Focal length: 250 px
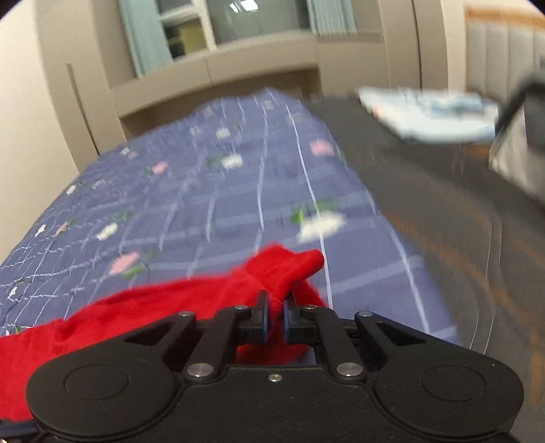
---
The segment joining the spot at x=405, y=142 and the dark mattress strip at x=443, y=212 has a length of 277 mm.
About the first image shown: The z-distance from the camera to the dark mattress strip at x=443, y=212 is 307 mm.
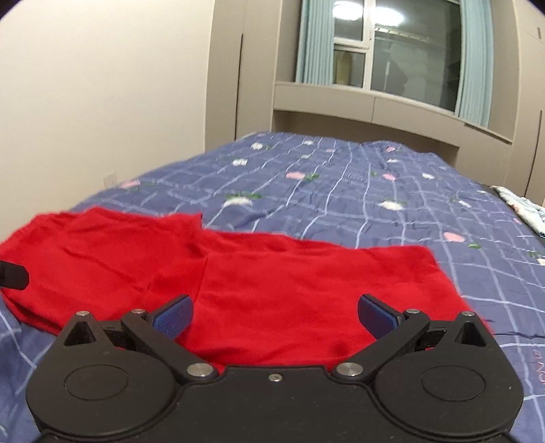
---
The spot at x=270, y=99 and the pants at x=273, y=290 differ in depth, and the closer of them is the pants at x=273, y=290.
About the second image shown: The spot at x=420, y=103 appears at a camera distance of 1800 mm.
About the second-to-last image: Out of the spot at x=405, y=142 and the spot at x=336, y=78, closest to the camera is the spot at x=405, y=142.
